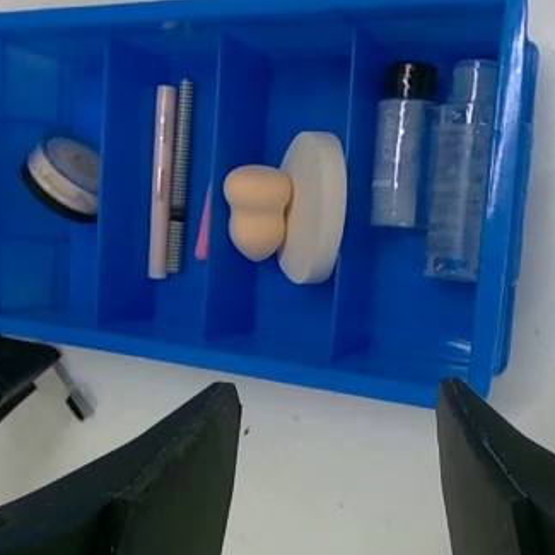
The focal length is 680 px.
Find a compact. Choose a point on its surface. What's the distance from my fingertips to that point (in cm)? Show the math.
Where the fingertips would meet: pixel (336, 392), depth ≈ 14.9 cm
Compact: pixel (60, 173), depth ≈ 43.2 cm
Forward = object depth − fingertip depth = 43.2 − 14.9 = 28.3 cm
Right of the fingertips ≈ -18.8 cm
Down from the fingertips ≈ -10.4 cm
Distance = √(forward² + right² + down²) = √(28.3² + (-18.8)² + (-10.4)²) = 35.5 cm
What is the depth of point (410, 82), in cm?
36.3
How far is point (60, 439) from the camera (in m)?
0.525
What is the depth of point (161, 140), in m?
0.445
